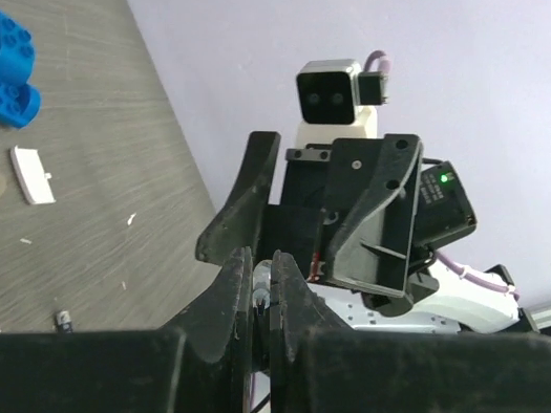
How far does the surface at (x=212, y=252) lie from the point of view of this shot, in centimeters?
25.0

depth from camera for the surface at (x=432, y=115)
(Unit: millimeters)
744

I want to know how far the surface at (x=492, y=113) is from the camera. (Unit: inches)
29.0

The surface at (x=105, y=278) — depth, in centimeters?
42.8

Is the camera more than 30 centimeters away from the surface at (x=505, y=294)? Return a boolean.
true

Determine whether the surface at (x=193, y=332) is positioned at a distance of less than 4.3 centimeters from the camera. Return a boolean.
false

